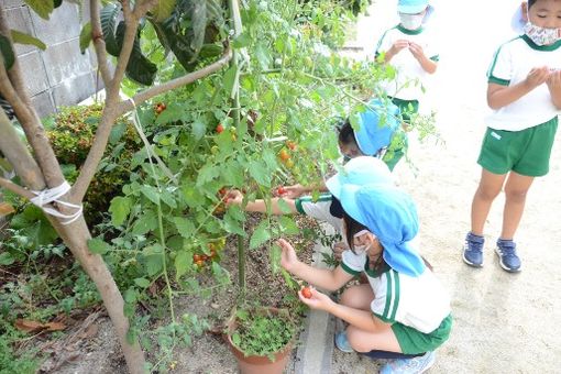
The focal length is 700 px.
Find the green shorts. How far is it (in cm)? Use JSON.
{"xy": [518, 150], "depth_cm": 261.7}
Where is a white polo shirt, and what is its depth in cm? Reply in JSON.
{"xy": [403, 295], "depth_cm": 213.5}
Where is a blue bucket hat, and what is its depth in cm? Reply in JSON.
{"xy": [387, 222], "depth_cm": 203.1}
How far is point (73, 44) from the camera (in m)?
3.375
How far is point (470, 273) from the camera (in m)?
2.794
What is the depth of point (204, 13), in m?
1.641
